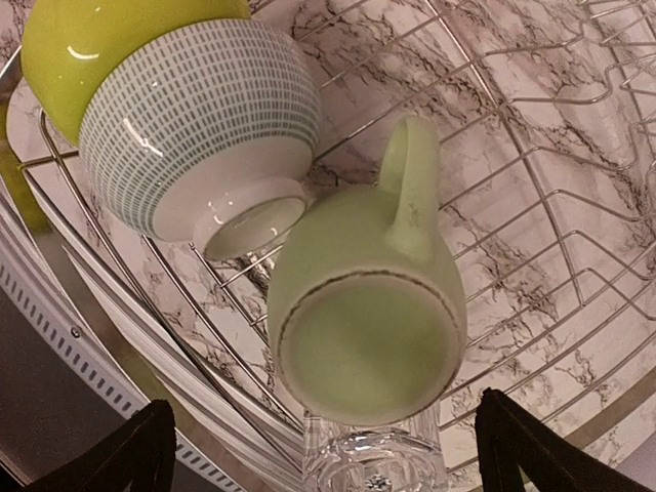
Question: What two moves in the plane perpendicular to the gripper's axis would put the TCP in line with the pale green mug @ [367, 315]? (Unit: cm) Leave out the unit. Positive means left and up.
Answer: (-1.1, 2.8)

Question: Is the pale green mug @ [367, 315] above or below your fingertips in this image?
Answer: above

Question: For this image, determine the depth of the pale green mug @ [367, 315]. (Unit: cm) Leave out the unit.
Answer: 9.5

